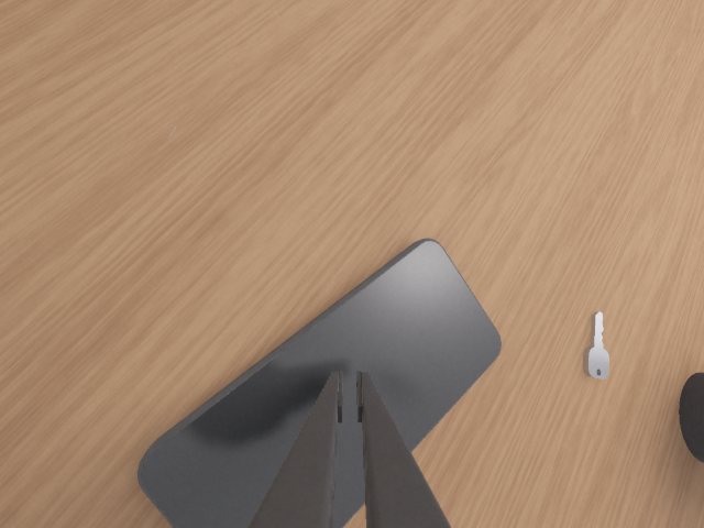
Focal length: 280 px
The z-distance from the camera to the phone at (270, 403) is 113 millimeters.
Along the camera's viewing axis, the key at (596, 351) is 179 millimeters out.
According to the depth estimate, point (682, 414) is 200 millimeters from the camera.
